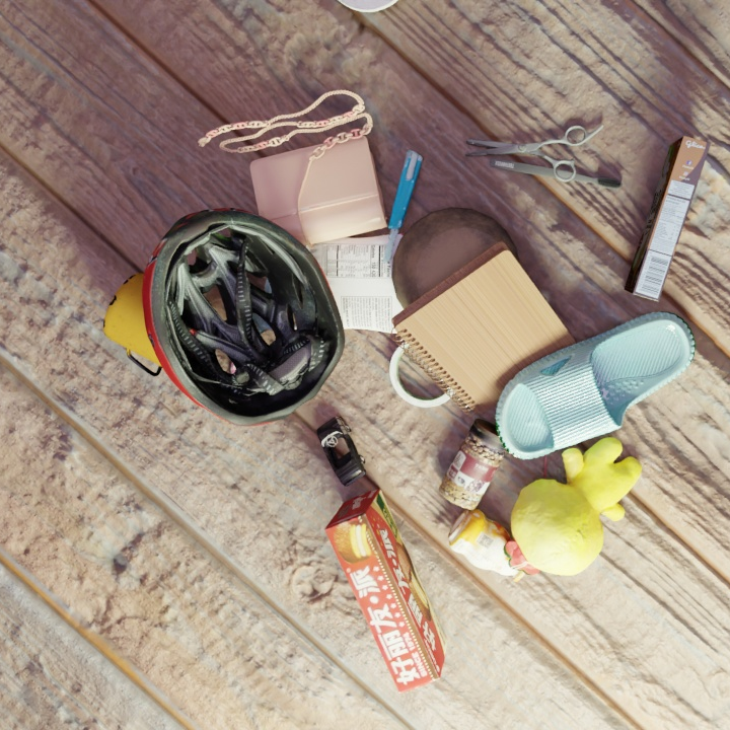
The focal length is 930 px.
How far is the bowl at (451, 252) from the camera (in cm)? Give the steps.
Endpoints: (393, 285), (506, 230)
True size ≈ 15.4 cm
Size in pixels = √((506 − 393)² + (285 − 230)²) = 126 px
Depth = focal length × true size ÷ size in pixels = 930 × 15.4 ÷ 126 = 113.7 cm
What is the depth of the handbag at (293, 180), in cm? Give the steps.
Endpoints: (199, 146), (358, 95)
True size ≈ 19.9 cm
Size in pixels = √((358 − 199)² + (146 − 95)²) = 167 px
Depth = focal length × true size ÷ size in pixels = 930 × 19.9 ÷ 167 = 110.8 cm
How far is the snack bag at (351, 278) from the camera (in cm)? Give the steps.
Endpoints: (349, 238), (365, 330)
True size ≈ 12.0 cm
Size in pixels = √((365 − 349)² + (330 − 238)²) = 93 px
Depth = focal length × true size ÷ size in pixels = 930 × 12.0 ÷ 93 = 120.0 cm
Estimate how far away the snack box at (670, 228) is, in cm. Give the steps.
Endpoints: (693, 137), (640, 297)
True size ≈ 20.1 cm
Size in pixels = √((693 − 640)² + (297 − 137)²) = 169 px
Depth = focal length × true size ÷ size in pixels = 930 × 20.1 ÷ 169 = 110.6 cm
